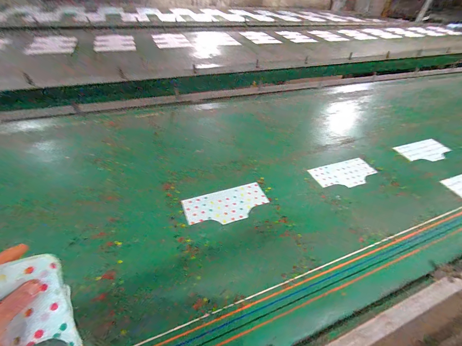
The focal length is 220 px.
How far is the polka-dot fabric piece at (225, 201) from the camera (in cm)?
77.4
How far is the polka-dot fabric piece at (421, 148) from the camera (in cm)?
112.7
